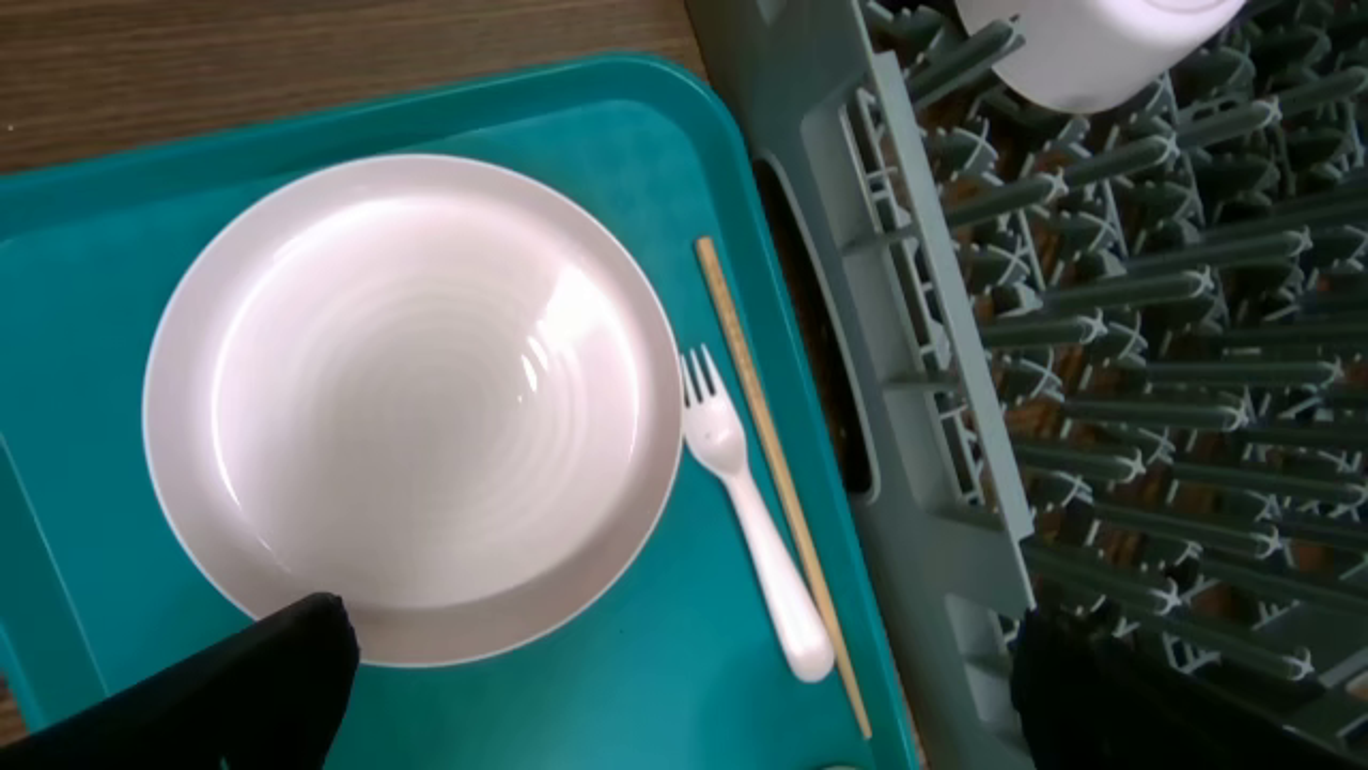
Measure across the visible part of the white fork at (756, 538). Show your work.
Actual size: about 15.6 cm
Edge pixels: (682, 355), (815, 682)
Apparent size = sqrt((815 - 682)^2 + (682 - 355)^2) = 353 px
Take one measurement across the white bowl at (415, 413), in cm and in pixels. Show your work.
Actual size: about 18.4 cm
Edge pixels: (168, 309), (663, 505)
Apparent size = sqrt((663 - 168)^2 + (505 - 309)^2) = 532 px
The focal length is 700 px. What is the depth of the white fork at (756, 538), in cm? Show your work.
Depth = focal length * actual size / apparent size = 700 * 15.6 / 353 = 30.9 cm
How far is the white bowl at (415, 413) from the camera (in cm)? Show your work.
Depth = focal length * actual size / apparent size = 700 * 18.4 / 532 = 24.2 cm
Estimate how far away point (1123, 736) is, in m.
0.074
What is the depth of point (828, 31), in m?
0.218
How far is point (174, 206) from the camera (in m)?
0.247
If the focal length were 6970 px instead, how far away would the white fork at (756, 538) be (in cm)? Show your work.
Depth = focal length * actual size / apparent size = 6970 * 15.6 / 353 = 308.0 cm
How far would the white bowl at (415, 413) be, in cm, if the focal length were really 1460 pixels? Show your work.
Depth = focal length * actual size / apparent size = 1460 * 18.4 / 532 = 50.5 cm
